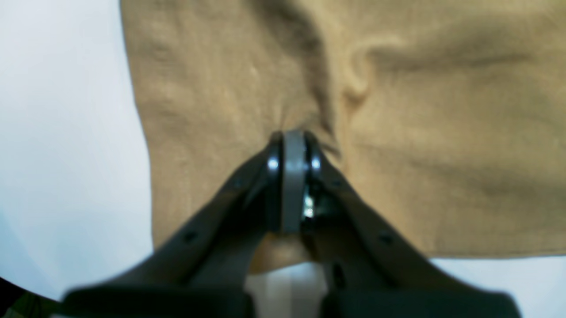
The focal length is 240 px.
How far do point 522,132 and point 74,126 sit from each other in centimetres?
23.8

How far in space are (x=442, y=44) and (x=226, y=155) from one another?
0.415 ft

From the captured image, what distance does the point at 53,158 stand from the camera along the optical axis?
5.24 inches

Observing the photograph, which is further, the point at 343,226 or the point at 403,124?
the point at 403,124

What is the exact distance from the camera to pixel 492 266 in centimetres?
13.6

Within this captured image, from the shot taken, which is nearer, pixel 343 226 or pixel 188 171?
pixel 343 226

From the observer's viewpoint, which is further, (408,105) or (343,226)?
(408,105)

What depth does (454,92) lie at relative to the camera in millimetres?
128

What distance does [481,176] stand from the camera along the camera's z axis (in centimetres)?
13.0

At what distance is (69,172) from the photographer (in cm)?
13.4

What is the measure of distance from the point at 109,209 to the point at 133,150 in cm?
4.0

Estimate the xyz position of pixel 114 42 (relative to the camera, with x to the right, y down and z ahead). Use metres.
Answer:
(-0.086, -0.059, 0.118)

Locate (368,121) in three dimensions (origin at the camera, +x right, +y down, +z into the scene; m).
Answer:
(0.045, -0.022, 0.133)

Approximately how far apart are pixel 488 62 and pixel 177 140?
0.171 m

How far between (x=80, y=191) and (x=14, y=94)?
2.41 inches

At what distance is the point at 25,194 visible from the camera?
5.58 inches

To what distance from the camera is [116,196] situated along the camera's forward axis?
0.136 meters

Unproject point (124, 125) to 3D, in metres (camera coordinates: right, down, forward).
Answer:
(-0.087, -0.019, 0.128)

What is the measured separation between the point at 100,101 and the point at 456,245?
0.693 ft

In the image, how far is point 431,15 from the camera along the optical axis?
0.375ft

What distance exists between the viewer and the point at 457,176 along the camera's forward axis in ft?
0.434
